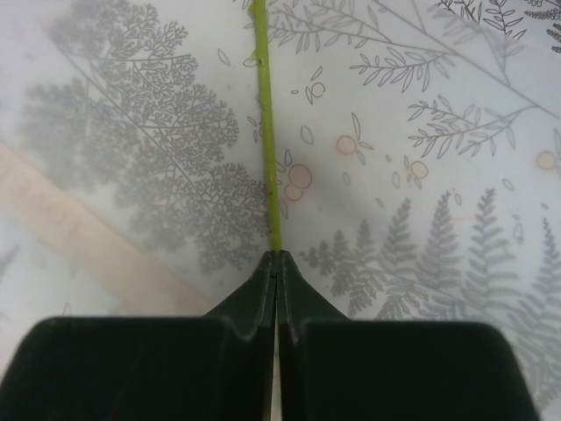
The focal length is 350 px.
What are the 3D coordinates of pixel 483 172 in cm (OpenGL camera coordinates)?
(8.9, 1.9, -15.0)

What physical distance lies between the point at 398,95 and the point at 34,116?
158 millimetres

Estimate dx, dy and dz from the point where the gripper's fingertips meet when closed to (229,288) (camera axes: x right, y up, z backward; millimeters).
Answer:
(-22, -15, -9)

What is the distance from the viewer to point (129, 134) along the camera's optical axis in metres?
0.15

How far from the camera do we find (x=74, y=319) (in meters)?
0.03

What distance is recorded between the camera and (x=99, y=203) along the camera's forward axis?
0.503 ft

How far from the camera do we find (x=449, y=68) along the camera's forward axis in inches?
5.71

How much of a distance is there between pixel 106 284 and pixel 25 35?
4.43 inches

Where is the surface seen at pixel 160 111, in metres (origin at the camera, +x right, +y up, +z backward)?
(-0.052, 0.044, -0.148)

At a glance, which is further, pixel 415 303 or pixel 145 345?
pixel 415 303

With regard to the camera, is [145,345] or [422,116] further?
[422,116]

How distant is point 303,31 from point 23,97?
124 mm

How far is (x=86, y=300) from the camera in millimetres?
159

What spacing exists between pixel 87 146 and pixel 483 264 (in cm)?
18.5

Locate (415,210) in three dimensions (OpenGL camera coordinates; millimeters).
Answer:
(60, 2, -153)

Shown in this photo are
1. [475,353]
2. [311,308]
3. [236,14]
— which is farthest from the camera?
[236,14]

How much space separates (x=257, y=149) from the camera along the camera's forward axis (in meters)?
0.15

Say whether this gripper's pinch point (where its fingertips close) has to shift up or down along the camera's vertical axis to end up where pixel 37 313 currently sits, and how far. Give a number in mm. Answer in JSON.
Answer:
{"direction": "down", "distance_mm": 27}

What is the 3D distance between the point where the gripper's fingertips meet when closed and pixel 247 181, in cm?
3.6

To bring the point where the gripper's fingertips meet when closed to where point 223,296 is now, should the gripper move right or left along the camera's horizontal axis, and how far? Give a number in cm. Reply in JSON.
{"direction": "left", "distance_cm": 2.5}

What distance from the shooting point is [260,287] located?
100mm

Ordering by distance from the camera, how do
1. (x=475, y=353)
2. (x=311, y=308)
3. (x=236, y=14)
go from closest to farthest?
(x=475, y=353) → (x=311, y=308) → (x=236, y=14)

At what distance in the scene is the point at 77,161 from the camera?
0.15 m

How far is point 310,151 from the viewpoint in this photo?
15.0 cm

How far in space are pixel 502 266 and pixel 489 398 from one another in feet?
0.50

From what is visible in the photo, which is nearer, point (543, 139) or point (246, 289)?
point (246, 289)

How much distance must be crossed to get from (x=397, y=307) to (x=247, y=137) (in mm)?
103
